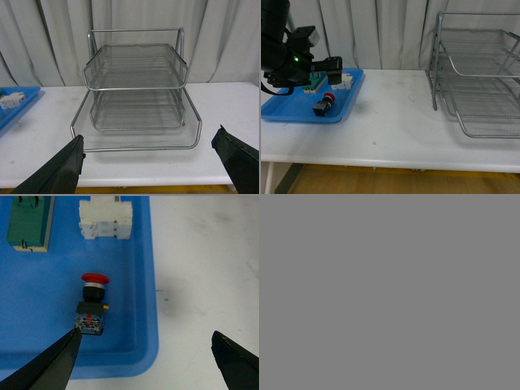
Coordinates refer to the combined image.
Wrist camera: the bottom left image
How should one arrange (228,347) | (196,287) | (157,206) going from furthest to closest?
(157,206) → (196,287) → (228,347)

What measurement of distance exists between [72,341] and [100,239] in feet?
0.668

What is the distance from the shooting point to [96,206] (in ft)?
0.755

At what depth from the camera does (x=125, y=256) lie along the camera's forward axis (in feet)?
0.830

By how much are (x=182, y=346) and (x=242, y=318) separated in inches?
4.38

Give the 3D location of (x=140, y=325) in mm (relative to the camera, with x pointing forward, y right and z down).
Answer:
(215, 15, 40)

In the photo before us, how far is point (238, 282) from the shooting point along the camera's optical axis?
0.878ft

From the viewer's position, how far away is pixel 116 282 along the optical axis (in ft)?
0.785

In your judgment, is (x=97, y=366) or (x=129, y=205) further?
(x=129, y=205)

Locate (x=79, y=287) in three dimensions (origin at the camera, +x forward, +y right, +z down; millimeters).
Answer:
(232, -71, -11)

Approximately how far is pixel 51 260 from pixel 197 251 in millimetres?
236

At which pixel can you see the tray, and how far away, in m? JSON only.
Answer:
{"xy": [151, 297], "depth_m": 0.214}

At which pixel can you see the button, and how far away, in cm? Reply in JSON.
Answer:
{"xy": [92, 305], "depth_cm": 19.7}

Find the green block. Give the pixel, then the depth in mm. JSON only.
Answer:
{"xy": [28, 224], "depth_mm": 219}

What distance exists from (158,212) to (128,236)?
0.085 metres

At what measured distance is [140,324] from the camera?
215 millimetres

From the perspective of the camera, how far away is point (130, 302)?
0.234 metres

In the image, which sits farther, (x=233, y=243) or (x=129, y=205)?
(x=233, y=243)

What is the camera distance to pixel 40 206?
0.227 metres

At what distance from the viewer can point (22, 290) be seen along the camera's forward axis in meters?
0.224
